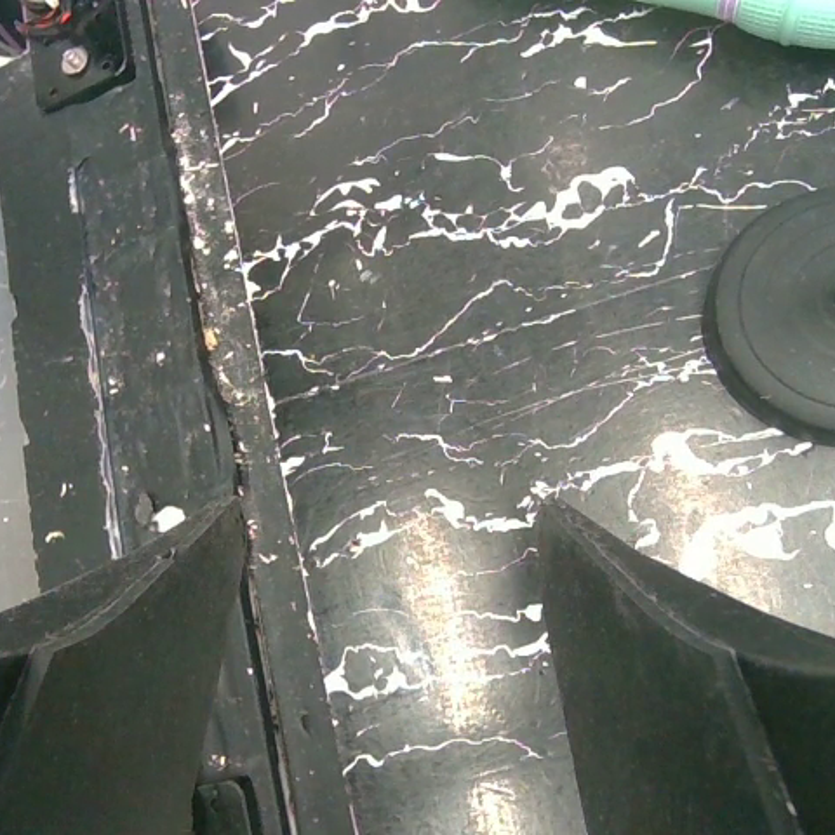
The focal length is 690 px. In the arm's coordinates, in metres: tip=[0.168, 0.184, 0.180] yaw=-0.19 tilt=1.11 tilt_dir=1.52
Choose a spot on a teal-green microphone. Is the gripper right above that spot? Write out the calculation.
Teal-green microphone: at (820, 25)
Spot straight below the gripper: (491, 551)
Error right in the picture: about 0.150 m
Error up in the picture: about 0.213 m
Picture right, in the arm's axes = (cos(yaw), sin(yaw)) = (cos(-0.19), sin(-0.19)) = (0.982, -0.189)
Picture up, in the arm's axes = (-sin(yaw), cos(yaw)) = (0.189, 0.982)
Move = error right * picture right + error up * picture up = 0.150 * (0.982, -0.189) + 0.213 * (0.189, 0.982) = (0.188, 0.181) m
Goal = tip + move = (0.168, 0.184) + (0.188, 0.181) = (0.356, 0.365) m
Distance to move = sqrt(0.188^2 + 0.181^2) = 0.261 m
Lined up (within 0.02 m)? 0.261 >= 0.02, so no
